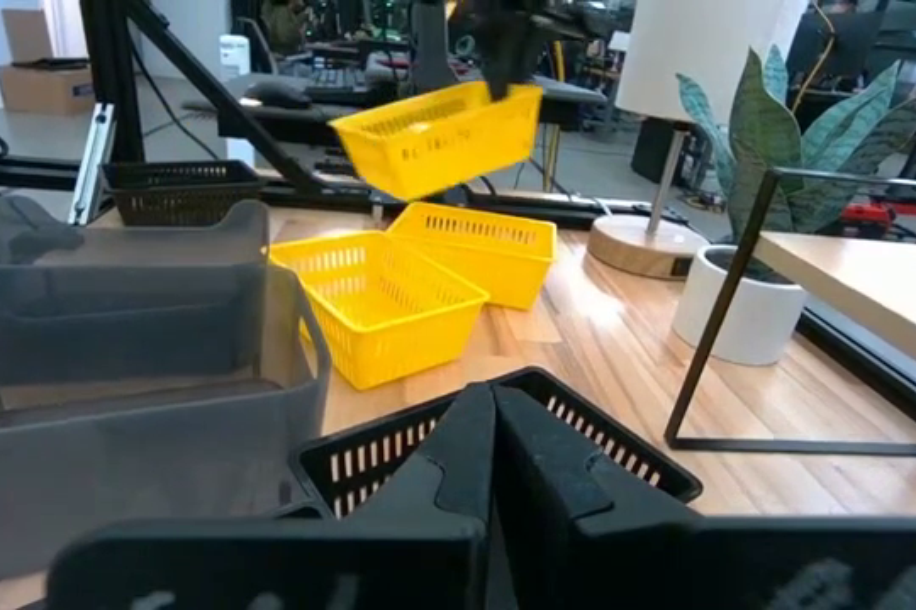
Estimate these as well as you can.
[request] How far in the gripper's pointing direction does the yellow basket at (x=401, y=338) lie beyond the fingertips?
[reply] Around 9.5 inches to go.
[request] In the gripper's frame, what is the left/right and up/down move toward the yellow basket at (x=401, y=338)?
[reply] To line the gripper up with the yellow basket at (x=401, y=338) in its own frame, it should move 1.5 inches to the left and 3.7 inches down.
